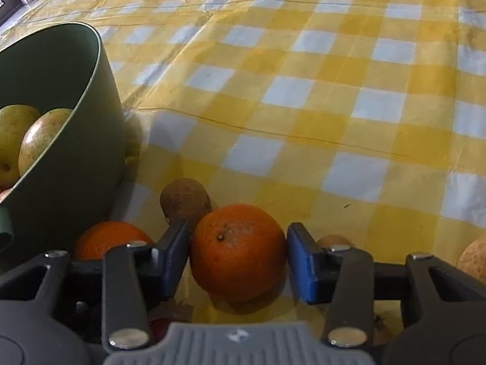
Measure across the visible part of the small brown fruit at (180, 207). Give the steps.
Actual span ≈ 2.8 cm
Opposite edges: (168, 224), (200, 183)
Span in pixels = sqrt((200 - 168)^2 + (224 - 183)^2) = 52 px
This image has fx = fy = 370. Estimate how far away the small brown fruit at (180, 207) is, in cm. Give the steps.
Distance = focal length * actual span / span in pixels = 370 * 2.8 / 52 = 19.9 cm
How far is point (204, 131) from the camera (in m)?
0.24
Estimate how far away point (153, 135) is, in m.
0.25
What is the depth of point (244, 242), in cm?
12.9
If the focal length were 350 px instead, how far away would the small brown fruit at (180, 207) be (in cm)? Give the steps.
Distance = focal length * actual span / span in pixels = 350 * 2.8 / 52 = 18.8 cm
